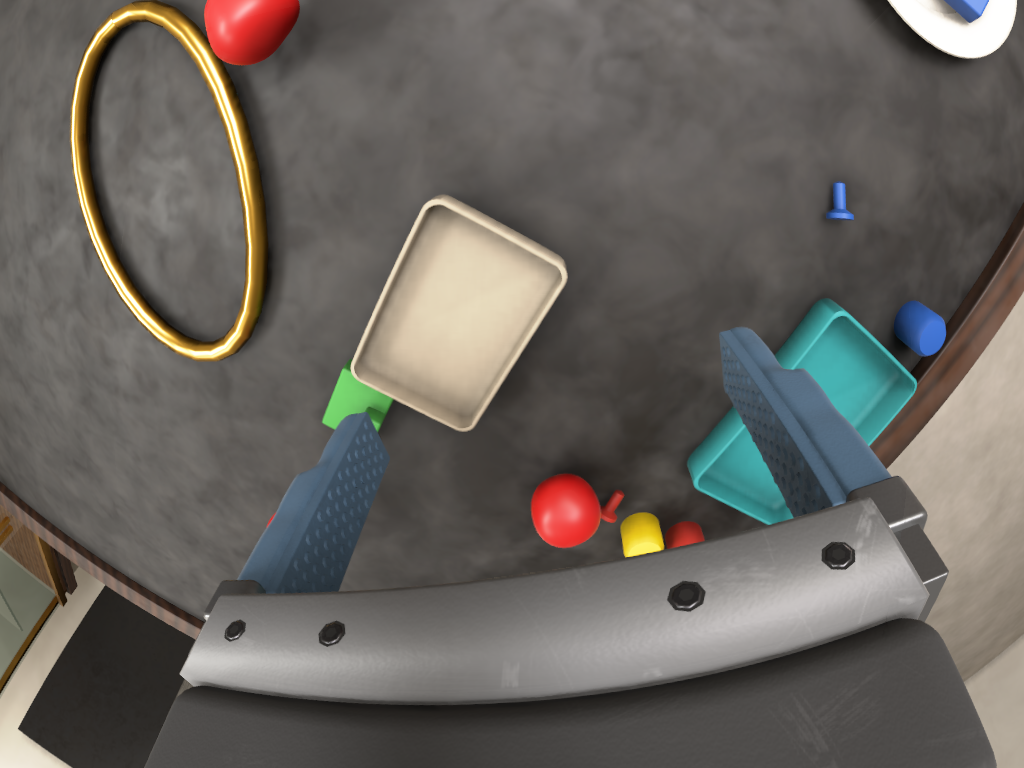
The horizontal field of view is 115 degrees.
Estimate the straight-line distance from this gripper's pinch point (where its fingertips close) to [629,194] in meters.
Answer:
0.173

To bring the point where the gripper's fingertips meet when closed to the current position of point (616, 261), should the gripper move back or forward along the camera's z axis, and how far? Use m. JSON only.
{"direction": "forward", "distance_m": 0.138}

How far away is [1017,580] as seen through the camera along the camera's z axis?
162.7 centimetres

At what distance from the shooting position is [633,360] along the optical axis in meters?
0.324

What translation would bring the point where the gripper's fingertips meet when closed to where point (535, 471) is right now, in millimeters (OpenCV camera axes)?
(8, 60, 219)

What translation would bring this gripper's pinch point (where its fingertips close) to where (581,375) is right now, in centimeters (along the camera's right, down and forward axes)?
(3.6, -1.1, 17.7)

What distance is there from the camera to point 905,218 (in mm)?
256

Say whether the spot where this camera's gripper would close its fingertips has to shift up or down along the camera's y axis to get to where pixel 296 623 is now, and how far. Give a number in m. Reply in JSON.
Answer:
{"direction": "down", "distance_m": 0.033}

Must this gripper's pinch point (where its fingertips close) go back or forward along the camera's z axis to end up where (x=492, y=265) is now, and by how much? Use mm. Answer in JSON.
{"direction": "forward", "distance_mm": 141}

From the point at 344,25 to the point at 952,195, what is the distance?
40.8 centimetres

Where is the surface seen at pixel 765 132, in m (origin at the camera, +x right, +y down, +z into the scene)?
(0.147, -0.146, 0.245)

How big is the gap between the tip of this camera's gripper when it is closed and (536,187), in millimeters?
167

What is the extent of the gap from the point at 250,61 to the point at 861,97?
0.346 meters

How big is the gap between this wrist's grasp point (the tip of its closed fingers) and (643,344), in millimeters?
182

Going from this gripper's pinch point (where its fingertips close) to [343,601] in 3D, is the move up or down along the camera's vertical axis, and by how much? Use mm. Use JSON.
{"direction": "down", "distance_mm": 29}

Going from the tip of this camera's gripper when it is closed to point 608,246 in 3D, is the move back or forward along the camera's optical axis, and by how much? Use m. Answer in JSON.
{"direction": "forward", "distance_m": 0.134}

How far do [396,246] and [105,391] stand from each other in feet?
1.081

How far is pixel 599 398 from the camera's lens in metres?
0.339

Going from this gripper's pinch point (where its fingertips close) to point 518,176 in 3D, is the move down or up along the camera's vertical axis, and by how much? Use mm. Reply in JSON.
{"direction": "up", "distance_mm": 122}

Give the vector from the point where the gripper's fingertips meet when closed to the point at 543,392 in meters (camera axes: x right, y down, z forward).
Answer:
(0.012, 0.001, 0.185)
